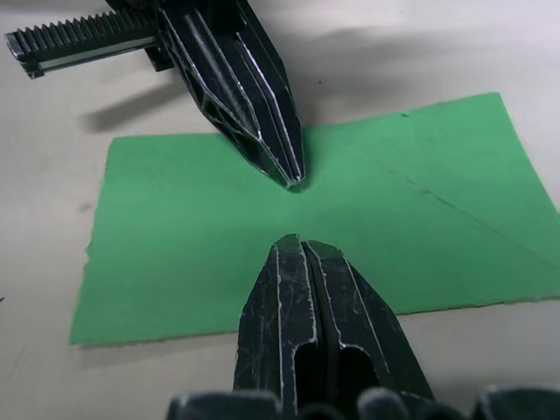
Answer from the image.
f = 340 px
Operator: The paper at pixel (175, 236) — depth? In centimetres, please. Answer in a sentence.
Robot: The distance from the camera to the paper at pixel (175, 236) is 11.4 cm.
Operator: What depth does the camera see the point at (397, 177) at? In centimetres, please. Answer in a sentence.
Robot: The distance from the camera to the point at (397, 177) is 12.4 cm.
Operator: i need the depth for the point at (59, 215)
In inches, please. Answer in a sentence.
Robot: The z-distance from the camera to the point at (59, 215) is 4.7 in.
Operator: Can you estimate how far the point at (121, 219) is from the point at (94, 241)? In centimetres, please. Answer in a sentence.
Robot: The estimated distance from the point at (121, 219) to the point at (94, 241) is 1.1 cm.
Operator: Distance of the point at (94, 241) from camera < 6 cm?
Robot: no
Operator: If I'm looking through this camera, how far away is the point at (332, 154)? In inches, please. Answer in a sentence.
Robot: The point at (332, 154) has a depth from the camera of 5.1 in.
